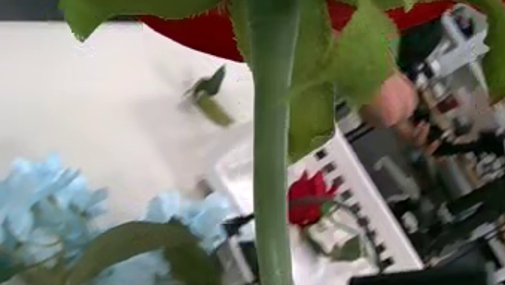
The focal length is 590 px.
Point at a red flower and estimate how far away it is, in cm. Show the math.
Location: (306, 187)
Edge pixels: (311, 176), (311, 224)
Apparent size = 224 − 176 = 48 px
True size ≈ 7.2 cm
Distance from the camera = focal length × true size / apparent size = 590 × 7.2 / 48 = 88.5 cm
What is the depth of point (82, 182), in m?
0.45
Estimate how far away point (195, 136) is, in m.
0.79
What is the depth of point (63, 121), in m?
0.59
